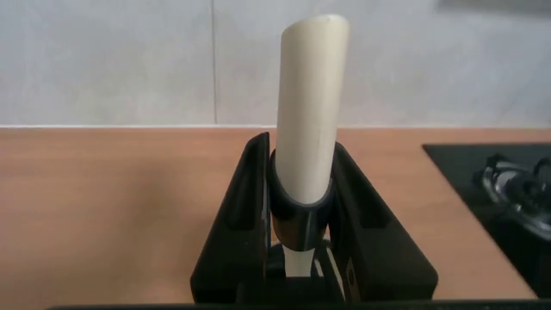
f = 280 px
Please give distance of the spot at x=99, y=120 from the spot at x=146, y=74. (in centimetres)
15.4
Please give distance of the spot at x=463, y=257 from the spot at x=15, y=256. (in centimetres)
65.1
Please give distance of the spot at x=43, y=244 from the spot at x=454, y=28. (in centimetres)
79.1
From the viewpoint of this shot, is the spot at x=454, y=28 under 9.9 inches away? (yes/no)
No
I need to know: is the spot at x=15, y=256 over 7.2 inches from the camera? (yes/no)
Yes
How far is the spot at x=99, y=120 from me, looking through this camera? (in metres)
0.599
